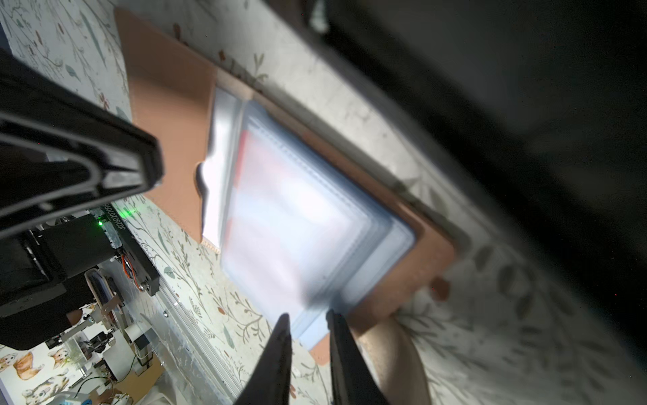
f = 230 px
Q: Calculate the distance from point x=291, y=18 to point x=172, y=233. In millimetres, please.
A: That's roughly 192 mm.
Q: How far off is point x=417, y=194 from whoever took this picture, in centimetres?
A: It's roughly 6.6 cm from the lens.
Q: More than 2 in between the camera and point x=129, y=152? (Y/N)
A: Y
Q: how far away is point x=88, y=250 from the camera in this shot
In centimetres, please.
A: I'd estimate 29.5 cm.
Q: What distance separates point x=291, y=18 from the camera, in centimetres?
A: Maybe 6.9 cm.
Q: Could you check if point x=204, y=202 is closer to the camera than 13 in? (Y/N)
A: Y
